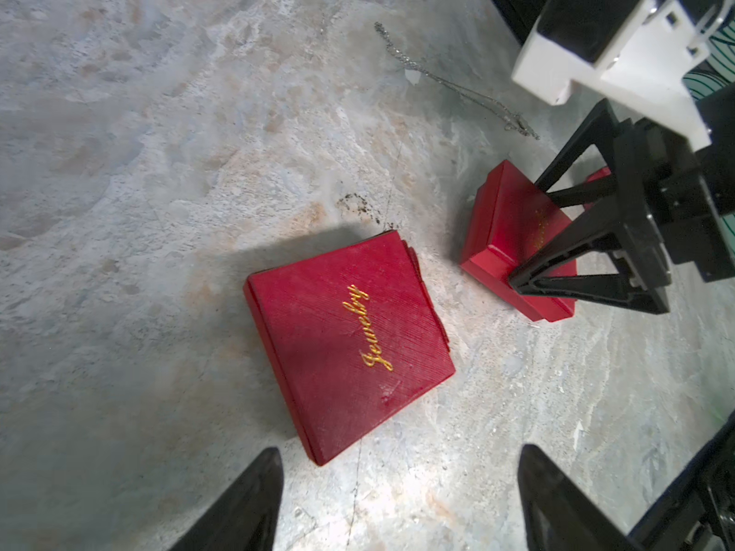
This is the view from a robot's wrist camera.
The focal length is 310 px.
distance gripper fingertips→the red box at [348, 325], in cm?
7.0 centimetres

